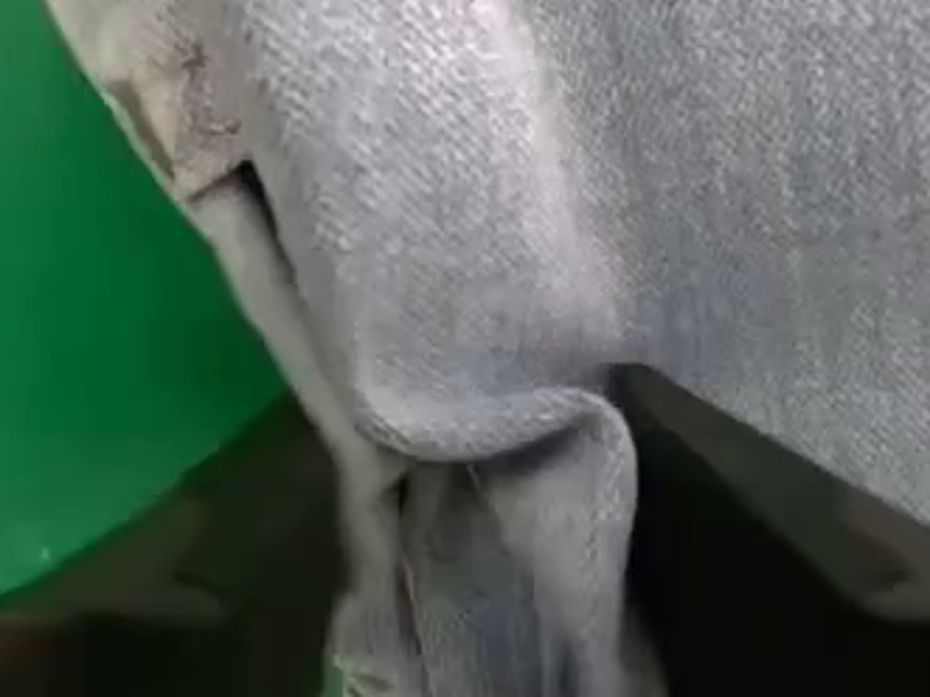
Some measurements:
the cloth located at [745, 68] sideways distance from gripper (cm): 2.6 right
